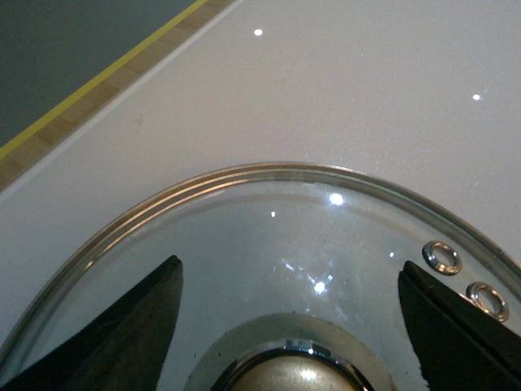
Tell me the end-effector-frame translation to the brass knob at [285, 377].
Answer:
Left 0.3 centimeters, then down 0.0 centimeters, then back 3.5 centimeters
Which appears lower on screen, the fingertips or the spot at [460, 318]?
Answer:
The spot at [460, 318]
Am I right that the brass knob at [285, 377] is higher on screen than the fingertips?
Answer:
No
